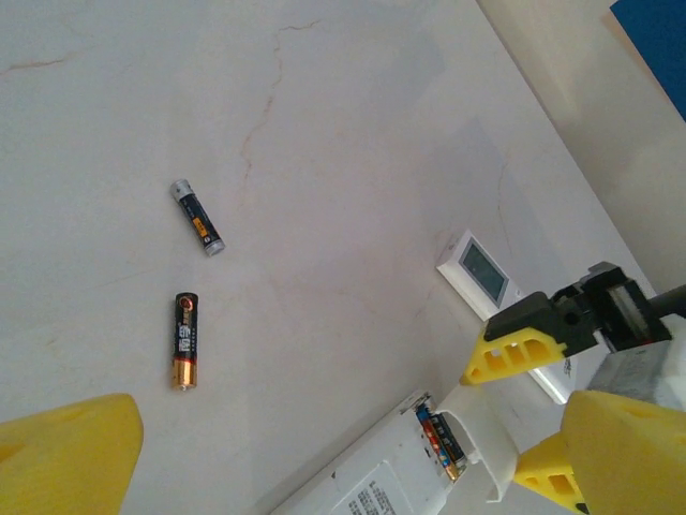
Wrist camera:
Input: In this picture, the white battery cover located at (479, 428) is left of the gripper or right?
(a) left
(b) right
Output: b
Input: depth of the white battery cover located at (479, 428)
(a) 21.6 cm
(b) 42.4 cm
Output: a
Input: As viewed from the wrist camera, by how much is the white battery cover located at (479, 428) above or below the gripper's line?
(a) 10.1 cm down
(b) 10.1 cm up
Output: a
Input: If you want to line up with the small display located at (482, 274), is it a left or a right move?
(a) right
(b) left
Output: a
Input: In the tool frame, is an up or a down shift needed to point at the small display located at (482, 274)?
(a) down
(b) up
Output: a
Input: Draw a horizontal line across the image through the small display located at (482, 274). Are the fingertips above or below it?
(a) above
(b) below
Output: b
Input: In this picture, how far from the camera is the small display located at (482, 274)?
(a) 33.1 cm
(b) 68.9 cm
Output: a
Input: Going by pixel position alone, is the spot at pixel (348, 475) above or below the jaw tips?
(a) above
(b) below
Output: b
